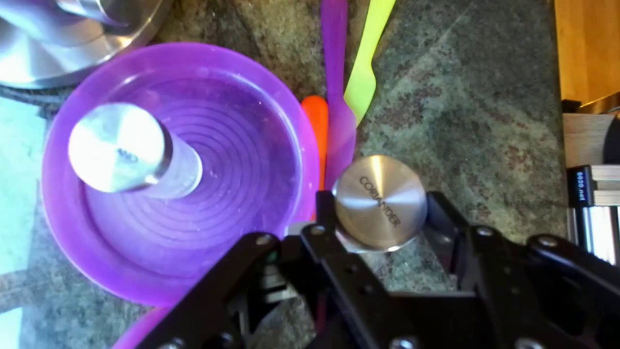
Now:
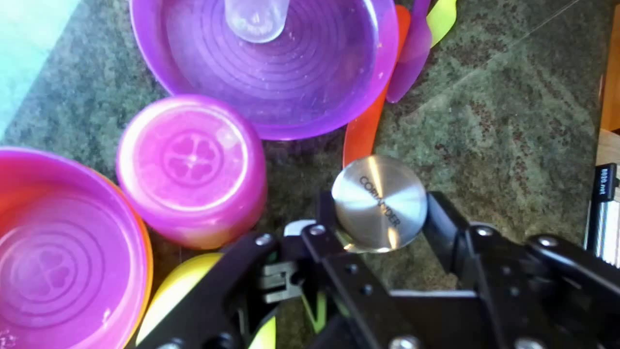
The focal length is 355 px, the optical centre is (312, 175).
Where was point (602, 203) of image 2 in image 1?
[585, 209]
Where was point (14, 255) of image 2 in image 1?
out of view
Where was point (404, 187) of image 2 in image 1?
moved
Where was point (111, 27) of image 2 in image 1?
[43, 234]
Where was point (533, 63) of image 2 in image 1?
[472, 94]
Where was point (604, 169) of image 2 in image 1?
[579, 173]
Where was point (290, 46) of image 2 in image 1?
[215, 184]
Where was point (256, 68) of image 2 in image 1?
[188, 221]
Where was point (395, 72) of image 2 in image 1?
[326, 167]
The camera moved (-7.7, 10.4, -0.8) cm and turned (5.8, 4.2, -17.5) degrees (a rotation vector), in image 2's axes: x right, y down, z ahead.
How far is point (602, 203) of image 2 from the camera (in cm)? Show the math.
Same point in image 1: (585, 209)
Lens distortion: small
Corrected for the turn = (585, 209) rotated by (-5.8, -4.2, 17.5) degrees = (525, 318)
Parallax in y = 318 - 203 = 115 px
Pixels from centre = 318 - 175 = 143 px
Depth = (focal length * move down - pixels from centre * move ahead) / parallax = (355 * 10.4 - 143 * (-0.8)) / 115 = (3692 - (-114.4)) / 115 = 3806.4 / 115 = 33.1 cm
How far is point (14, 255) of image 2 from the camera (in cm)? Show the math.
Same point in image 1: out of view, so can't triangulate
Depth by eye ~ 19.2 cm
